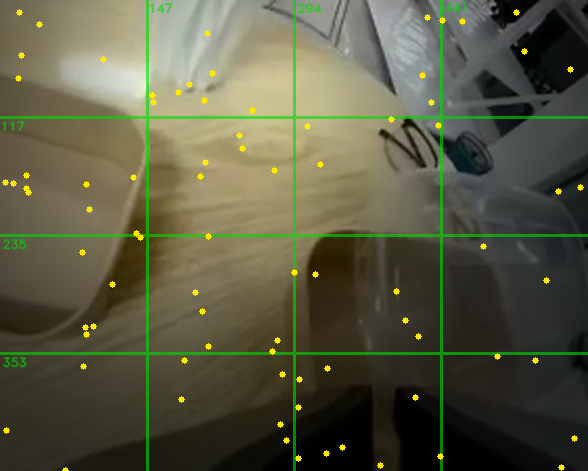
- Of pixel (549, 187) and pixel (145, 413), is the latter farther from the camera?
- No.
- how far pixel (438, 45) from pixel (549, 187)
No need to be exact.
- 53 inches.
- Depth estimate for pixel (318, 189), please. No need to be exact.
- 9 inches.
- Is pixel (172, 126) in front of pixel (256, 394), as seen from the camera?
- No.
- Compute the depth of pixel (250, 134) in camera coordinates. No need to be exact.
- 9 inches.
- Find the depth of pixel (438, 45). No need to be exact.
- 78 inches.
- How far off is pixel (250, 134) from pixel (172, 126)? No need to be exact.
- 2 inches.
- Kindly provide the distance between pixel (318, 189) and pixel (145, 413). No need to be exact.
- 7 inches.
